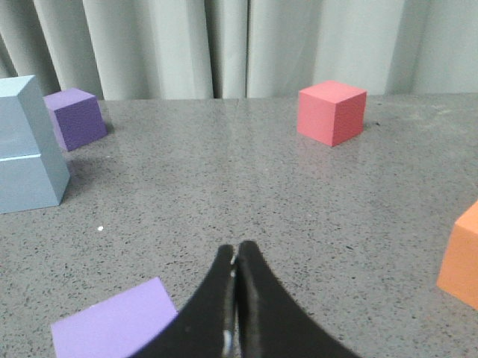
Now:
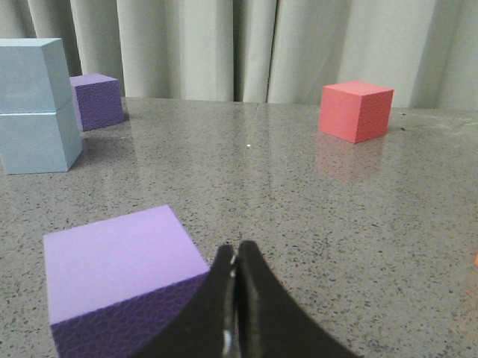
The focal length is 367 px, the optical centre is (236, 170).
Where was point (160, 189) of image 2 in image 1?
[150, 220]
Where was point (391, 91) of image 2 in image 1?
[365, 93]
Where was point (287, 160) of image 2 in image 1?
[268, 174]
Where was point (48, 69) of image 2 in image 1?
[27, 115]
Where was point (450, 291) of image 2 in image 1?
[413, 317]
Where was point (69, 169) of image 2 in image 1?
[60, 203]
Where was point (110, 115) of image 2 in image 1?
[92, 131]
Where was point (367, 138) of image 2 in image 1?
[344, 139]
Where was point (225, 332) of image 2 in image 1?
on the gripper
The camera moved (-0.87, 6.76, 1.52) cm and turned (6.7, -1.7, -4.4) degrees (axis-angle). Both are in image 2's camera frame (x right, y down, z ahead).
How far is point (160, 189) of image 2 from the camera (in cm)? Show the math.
Same point in image 1: (150, 220)
Lens distortion: small
With the camera's turn undone = (150, 220) rotated by (-6.7, 1.7, 4.4) degrees = (154, 258)
Parallax in y = 258 − 189 = 69 px
Pixels from centre = 258 − 170 = 88 px
Depth = (focal length × move down − pixels from centre × move ahead) / parallax = (367 × 6.76 − 88 × 1.52) / 69 = (2480.92 − 133.76) / 69 = 2347.16 / 69 = 34.0 cm
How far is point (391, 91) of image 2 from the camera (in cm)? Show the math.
Same point in image 1: (365, 93)
Lens distortion: small
With the camera's turn undone = (365, 93) rotated by (-6.7, 1.7, 4.4) degrees = (379, 147)
Parallax in y = 147 − 91 = 56 px
Pixels from centre = 147 − 170 = -23 px
Depth = (focal length × move down − pixels from centre × move ahead) / parallax = (367 × 6.76 − (-23) × 1.52) / 56 = (2480.92 − (-34.96)) / 56 = 2515.88 / 56 = 44.9 cm
